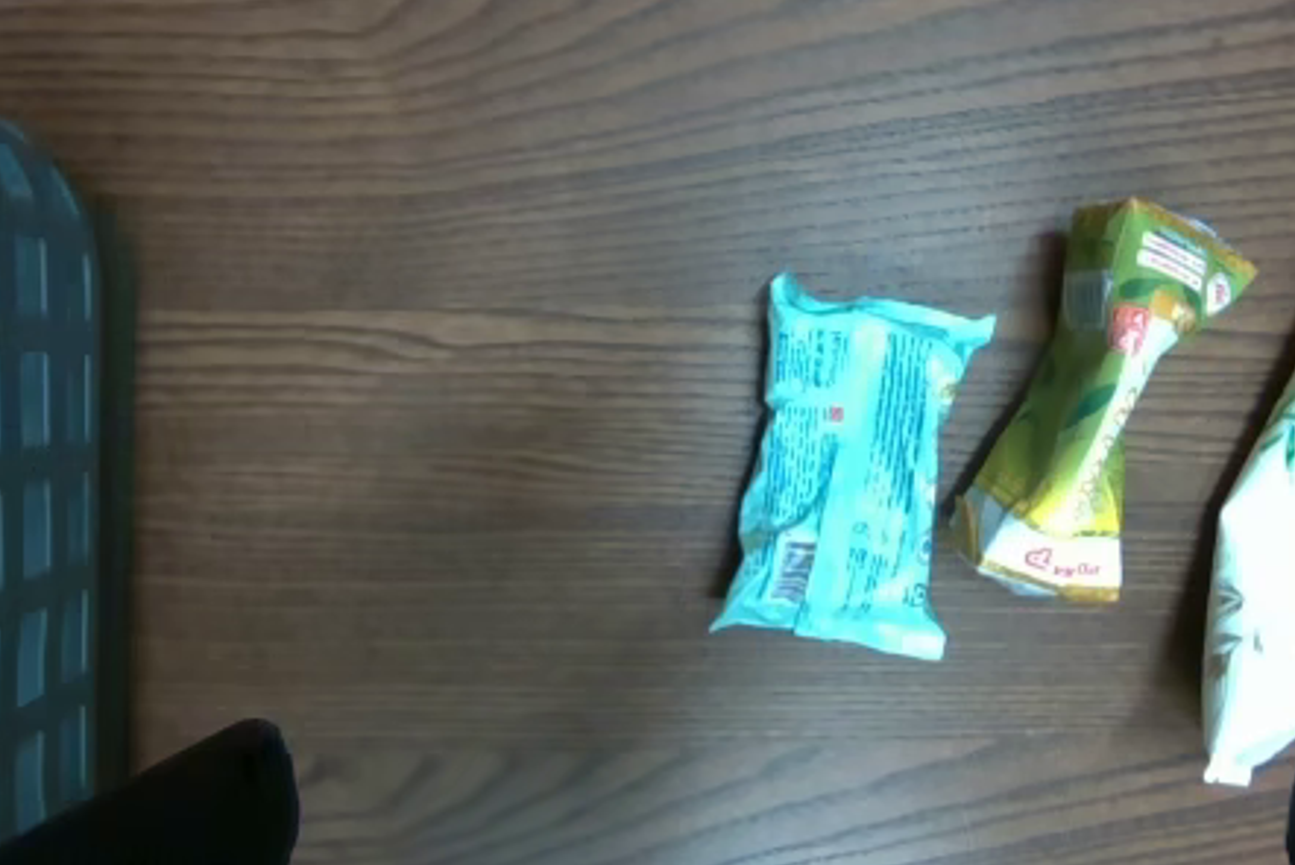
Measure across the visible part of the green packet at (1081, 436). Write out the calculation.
Real size ≈ 13.0 cm
Edges: (1017, 587), (1177, 215)
Size in the image = √((1177 - 1017)² + (587 - 215)²) = 405 px
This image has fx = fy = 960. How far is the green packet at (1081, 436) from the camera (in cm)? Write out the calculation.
Depth = focal length × real size / size in the image = 960 × 13.0 / 405 = 30.8 cm
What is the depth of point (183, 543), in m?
0.341
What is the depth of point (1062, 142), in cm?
35.6
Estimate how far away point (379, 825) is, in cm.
35.1
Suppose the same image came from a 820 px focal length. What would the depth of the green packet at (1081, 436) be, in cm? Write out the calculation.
Depth = focal length × real size / size in the image = 820 × 13.0 / 405 = 26.3 cm
